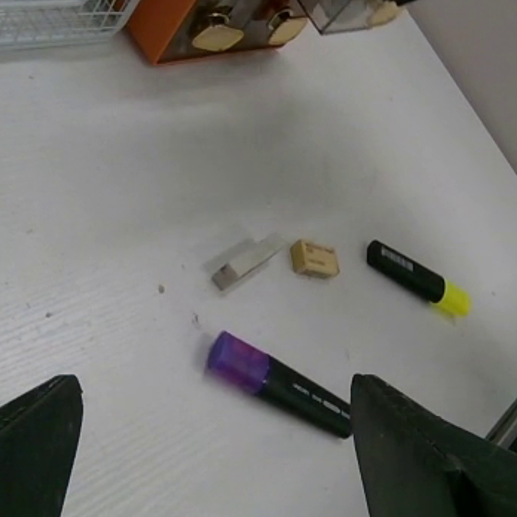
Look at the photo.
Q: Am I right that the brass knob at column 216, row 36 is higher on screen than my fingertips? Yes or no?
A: Yes.
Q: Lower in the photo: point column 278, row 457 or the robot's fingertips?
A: Point column 278, row 457.
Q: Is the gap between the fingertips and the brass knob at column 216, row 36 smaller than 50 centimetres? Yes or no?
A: Yes.
